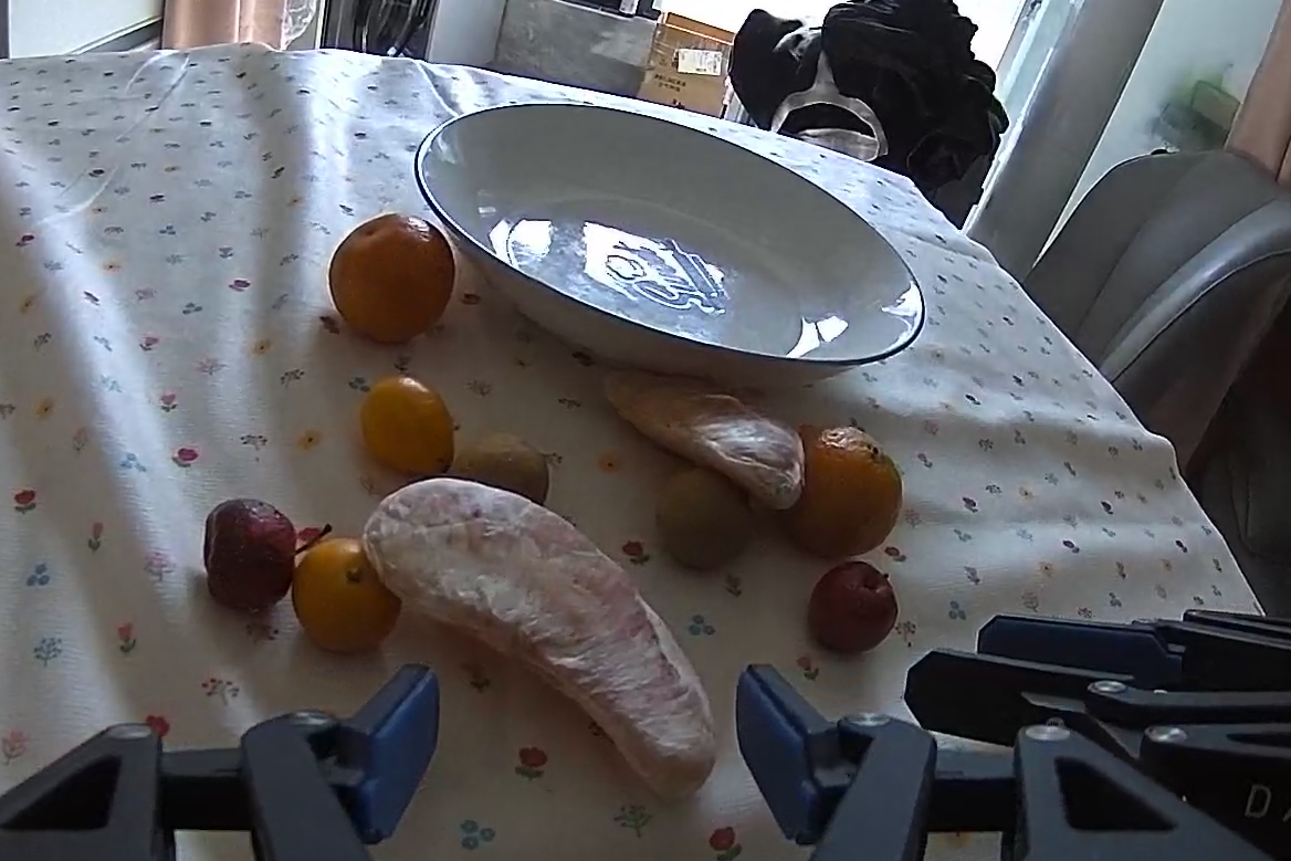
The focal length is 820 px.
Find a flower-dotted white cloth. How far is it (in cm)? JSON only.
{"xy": [33, 325], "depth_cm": 21.2}
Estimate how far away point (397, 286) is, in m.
0.24
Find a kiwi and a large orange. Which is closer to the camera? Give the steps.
Kiwi: at (702, 514), depth ≈ 21.4 cm
Large orange: at (395, 265), depth ≈ 24.3 cm
Comparison: 21.4 < 24.3
Closer: kiwi
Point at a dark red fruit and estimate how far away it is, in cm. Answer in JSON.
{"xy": [248, 539], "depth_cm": 16.7}
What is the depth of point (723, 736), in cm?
18.6
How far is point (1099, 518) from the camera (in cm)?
30.1
